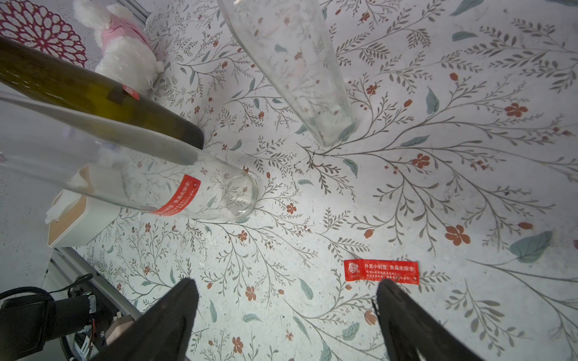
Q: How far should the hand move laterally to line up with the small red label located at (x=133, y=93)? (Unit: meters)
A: My estimate is 0.226 meters left.
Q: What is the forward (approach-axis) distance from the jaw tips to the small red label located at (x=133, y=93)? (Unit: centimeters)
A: Looks like 25.0 centimeters.
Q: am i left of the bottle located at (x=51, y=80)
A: no
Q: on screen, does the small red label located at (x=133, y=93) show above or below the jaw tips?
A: In the picture, the small red label located at (x=133, y=93) is above the jaw tips.
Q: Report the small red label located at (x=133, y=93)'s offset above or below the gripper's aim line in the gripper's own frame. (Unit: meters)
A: Shift 0.058 meters up.
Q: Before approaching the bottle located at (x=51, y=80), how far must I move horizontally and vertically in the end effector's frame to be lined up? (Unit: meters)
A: It's 0.272 meters left and 0.076 meters up.
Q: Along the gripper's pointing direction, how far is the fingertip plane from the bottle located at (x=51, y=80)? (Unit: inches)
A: That'd be 7.4 inches.
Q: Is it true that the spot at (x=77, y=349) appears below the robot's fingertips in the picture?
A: Yes.
